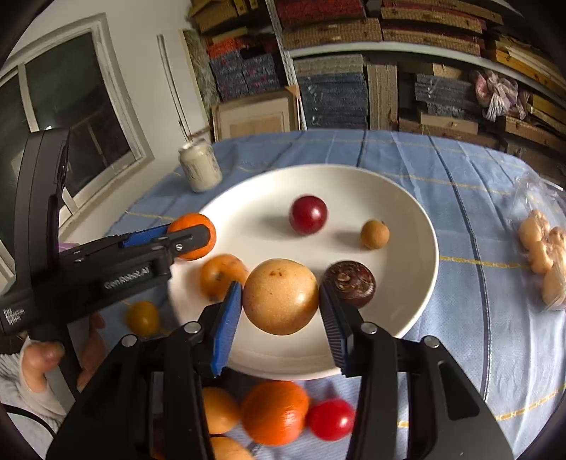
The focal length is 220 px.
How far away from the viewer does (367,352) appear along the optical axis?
64mm

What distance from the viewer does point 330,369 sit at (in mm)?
104

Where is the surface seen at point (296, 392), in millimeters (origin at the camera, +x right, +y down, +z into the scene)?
(10, 93, 102)

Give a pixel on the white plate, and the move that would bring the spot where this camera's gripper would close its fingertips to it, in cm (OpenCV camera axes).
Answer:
[407,318], offset (8.1, 1.9, -1.5)

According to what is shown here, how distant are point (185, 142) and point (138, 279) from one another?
4.868 ft

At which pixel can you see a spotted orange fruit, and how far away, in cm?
(223, 276), 16.8 cm

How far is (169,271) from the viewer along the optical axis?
11.0 centimetres

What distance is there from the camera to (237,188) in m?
0.284

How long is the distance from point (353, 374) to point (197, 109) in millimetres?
1644

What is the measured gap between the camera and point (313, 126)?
1.216m

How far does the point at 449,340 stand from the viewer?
4.63 inches

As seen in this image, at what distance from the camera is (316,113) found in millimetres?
1147

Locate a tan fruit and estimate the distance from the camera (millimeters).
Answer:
[280, 296], 106 millimeters

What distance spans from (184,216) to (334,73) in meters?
1.203

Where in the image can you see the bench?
(495, 354)

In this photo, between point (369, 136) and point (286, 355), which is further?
point (369, 136)

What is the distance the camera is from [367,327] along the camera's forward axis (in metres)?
0.073

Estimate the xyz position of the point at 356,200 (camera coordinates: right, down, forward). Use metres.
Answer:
(0.092, -0.040, 0.248)

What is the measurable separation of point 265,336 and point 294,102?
1229 millimetres

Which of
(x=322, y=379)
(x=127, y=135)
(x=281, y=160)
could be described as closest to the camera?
(x=322, y=379)

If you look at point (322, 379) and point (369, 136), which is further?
point (369, 136)
